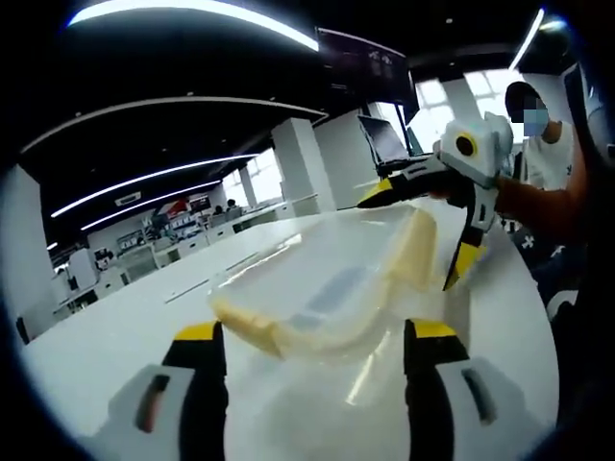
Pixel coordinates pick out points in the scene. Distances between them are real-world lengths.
Between the spot at [427, 126] and the spot at [309, 56], the distance is 3.05 meters.
Between the spot at [265, 169] and the spot at [439, 270], the distance is 5.71 meters.
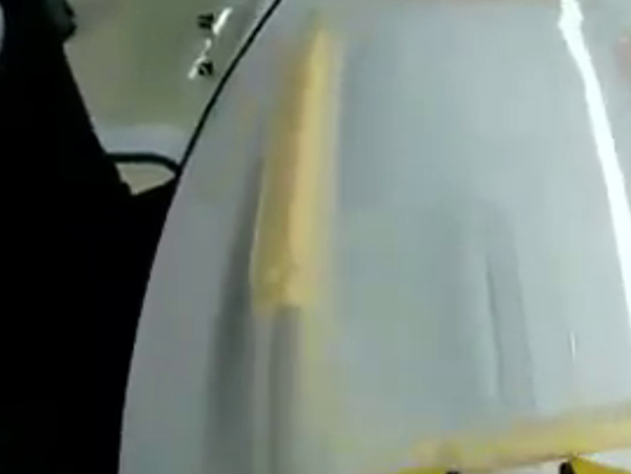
Between the spot at [350, 432] and the spot at [195, 59], the distance is 1.68 meters.
Between the spot at [170, 463] and the spot at [256, 177], the distance is 0.21 meters.
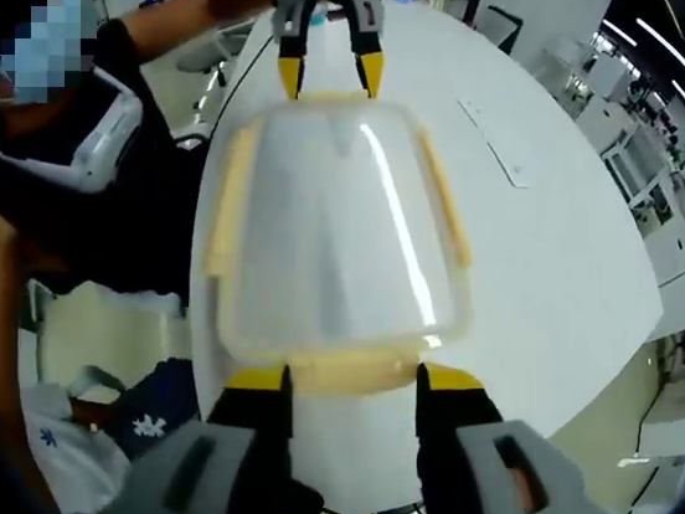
Between the spot at [158, 91] and the spot at [534, 129], the distance is 2.99 meters.
Between the spot at [389, 410] and the spot at [372, 73], the distance is 0.35 meters.
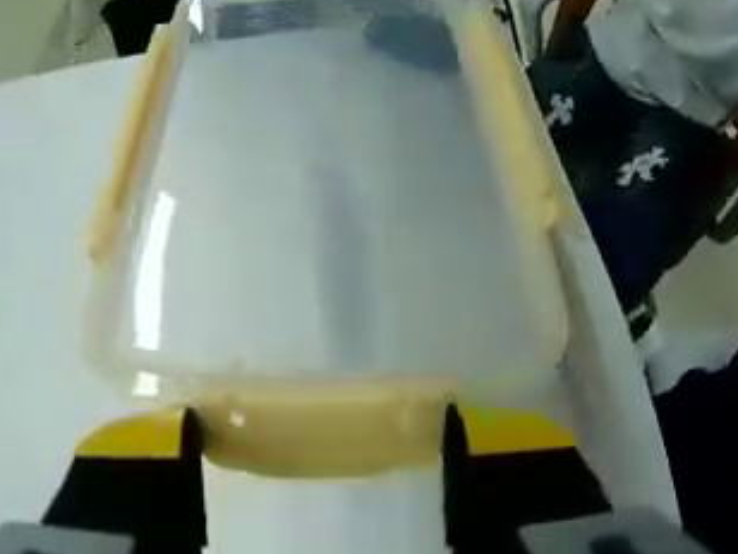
Between the spot at [58, 435] and the spot at [643, 185], the distance is 0.79 meters.
Between the spot at [22, 236] and the spot at [626, 284], the distance is 0.75 meters.
